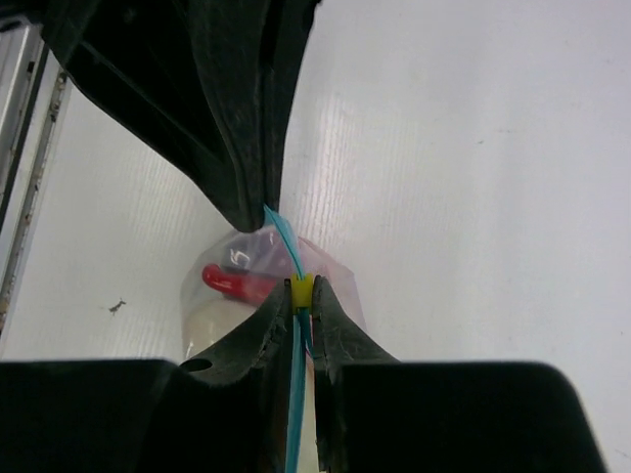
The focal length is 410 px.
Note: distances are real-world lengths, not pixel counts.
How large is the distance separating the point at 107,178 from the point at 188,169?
20.4 cm

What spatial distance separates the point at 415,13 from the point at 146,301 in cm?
32.8

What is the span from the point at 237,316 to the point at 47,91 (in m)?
0.226

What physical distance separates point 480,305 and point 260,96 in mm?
285

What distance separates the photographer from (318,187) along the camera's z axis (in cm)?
32.5

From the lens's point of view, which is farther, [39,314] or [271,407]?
[39,314]

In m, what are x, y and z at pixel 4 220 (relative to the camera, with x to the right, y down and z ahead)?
(-0.230, -0.012, 0.298)

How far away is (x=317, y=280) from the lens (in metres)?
0.140

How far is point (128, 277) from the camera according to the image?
0.994ft

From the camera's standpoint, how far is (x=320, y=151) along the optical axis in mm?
328

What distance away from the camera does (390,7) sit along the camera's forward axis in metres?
0.348

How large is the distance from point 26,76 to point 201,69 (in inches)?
12.22

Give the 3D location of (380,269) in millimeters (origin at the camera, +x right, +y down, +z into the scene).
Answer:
(52, 27, 324)

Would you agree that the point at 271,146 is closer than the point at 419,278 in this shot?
Yes

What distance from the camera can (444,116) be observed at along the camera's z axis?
0.344 meters

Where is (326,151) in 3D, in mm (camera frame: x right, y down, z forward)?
(9, -69, 329)

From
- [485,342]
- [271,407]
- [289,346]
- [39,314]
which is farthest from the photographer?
[485,342]

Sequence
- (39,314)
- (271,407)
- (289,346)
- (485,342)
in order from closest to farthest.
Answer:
(271,407), (289,346), (39,314), (485,342)

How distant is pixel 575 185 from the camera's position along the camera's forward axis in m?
0.352

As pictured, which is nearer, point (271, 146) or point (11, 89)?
point (271, 146)

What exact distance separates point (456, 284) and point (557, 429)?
31.6cm

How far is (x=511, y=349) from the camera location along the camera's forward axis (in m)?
0.330

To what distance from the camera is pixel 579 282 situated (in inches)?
13.49
